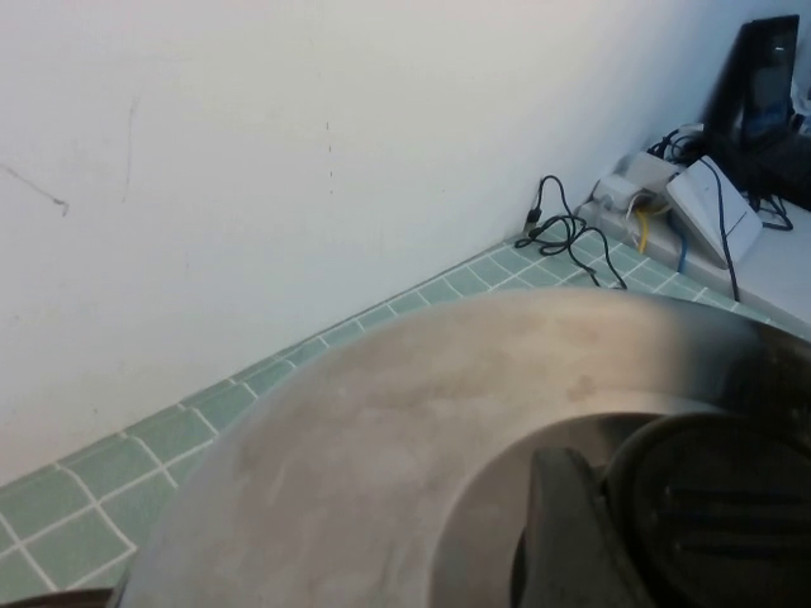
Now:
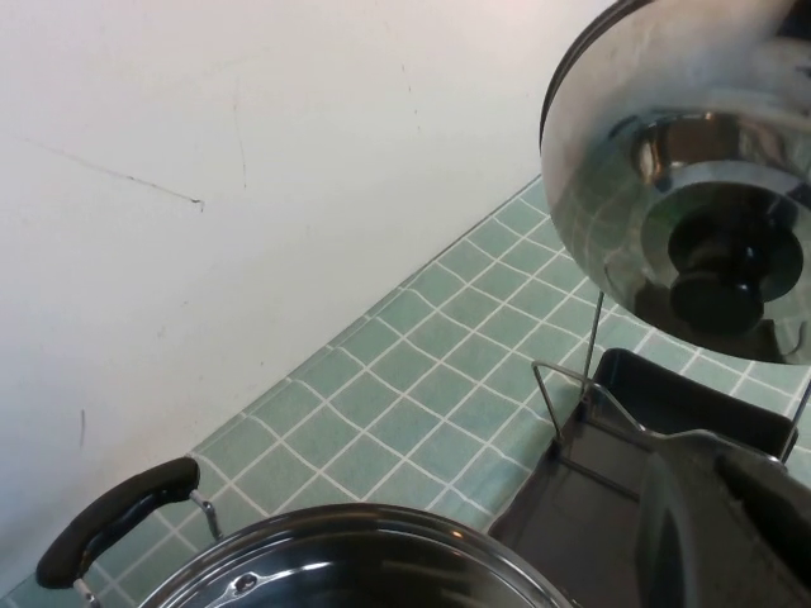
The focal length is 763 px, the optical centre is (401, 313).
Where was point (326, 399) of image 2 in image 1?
[163, 464]
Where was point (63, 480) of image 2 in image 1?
out of view
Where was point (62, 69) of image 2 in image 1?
out of view
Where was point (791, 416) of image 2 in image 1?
hidden
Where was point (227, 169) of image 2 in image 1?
[107, 174]
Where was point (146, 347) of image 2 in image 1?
out of view
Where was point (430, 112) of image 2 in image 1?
[345, 177]
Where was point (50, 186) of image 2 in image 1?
out of view
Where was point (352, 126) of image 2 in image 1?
[261, 168]
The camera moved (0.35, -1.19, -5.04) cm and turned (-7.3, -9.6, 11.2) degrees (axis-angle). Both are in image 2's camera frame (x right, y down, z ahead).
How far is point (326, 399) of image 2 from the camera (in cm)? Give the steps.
In image 1: (163, 464)
Lens distortion: small
Corrected for the turn = (163, 464) rotated by (7.3, 9.6, -11.2) degrees = (323, 391)
Disparity in y = 391 - 399 = -8 px, too small to triangulate
Depth ≈ 58.0 cm
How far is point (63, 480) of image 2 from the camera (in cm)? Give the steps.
In image 1: out of view, so can't triangulate
Depth ≈ 45.3 cm
